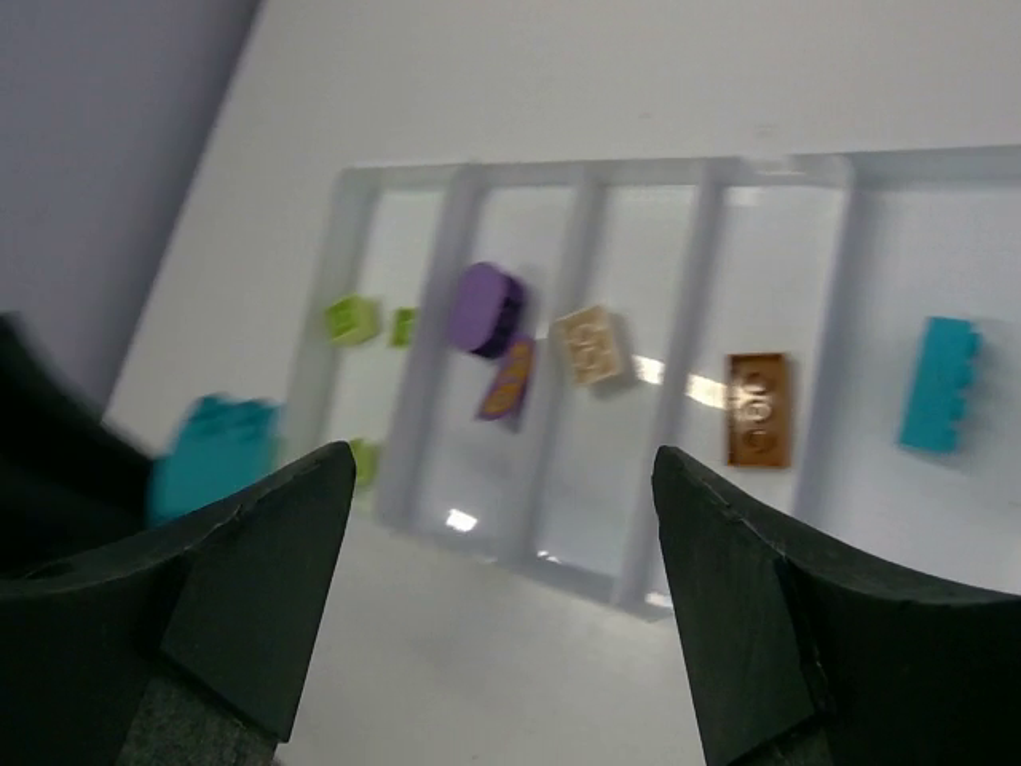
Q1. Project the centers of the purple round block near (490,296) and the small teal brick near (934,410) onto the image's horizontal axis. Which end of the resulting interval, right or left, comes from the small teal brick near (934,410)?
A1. right

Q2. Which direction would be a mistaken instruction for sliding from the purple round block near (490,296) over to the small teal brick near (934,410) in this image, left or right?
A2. left

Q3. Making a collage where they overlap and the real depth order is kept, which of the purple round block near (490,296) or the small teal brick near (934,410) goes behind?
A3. the purple round block

